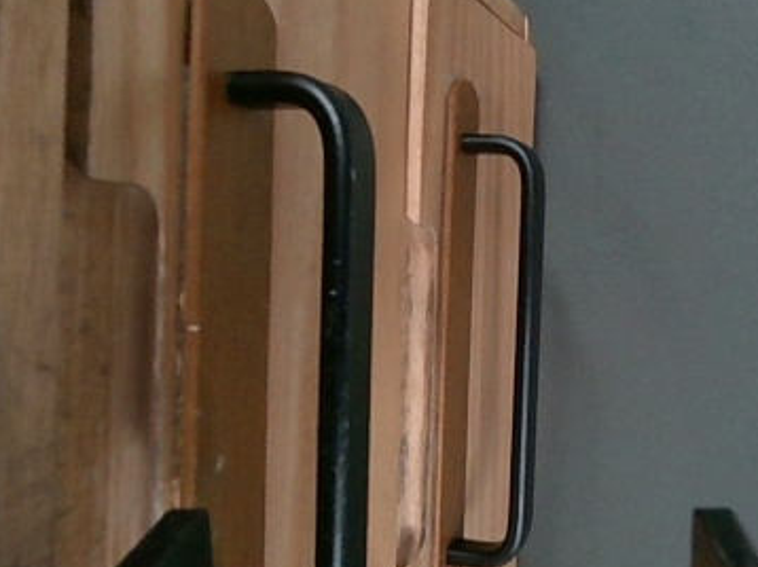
what in-plane offset gets the end effector aligned with the thin black handle at <477, 555> in the wrist cam view
A) 0.1 inches right, 3.5 inches down B) 0.1 inches right, 3.5 inches up
A
how far do the fingers have to go forward to get to the thin black handle at <477, 555>
A) 1.7 inches B) 0.9 inches C) 3.1 inches D) 6.0 inches
D
